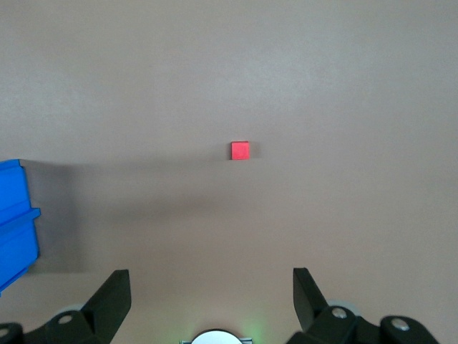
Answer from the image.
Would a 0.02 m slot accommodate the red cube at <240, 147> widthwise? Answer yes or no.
No.
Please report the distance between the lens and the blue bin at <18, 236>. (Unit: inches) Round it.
23 in.
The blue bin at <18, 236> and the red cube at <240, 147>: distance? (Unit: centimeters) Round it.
51 cm.
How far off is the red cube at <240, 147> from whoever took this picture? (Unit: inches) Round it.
22 in.
